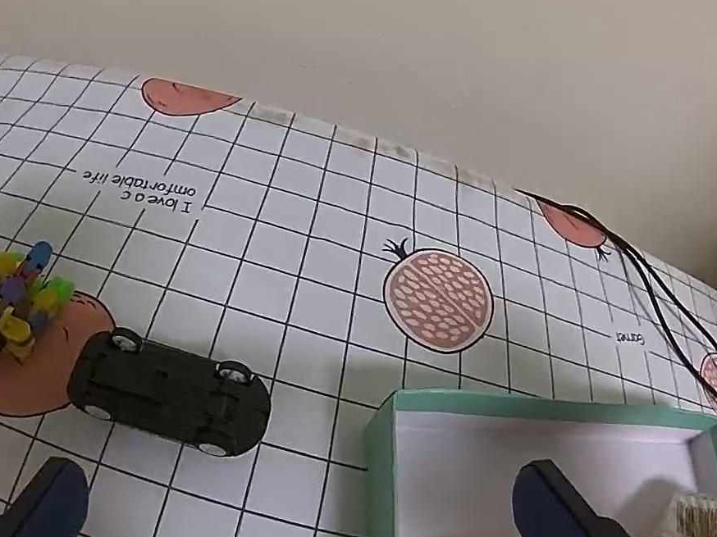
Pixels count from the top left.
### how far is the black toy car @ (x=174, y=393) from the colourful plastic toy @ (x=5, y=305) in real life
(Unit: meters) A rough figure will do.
0.07

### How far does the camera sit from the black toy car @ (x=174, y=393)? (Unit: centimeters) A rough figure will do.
17

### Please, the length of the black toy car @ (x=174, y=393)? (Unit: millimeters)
73

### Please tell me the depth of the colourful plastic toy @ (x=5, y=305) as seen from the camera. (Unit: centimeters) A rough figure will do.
17

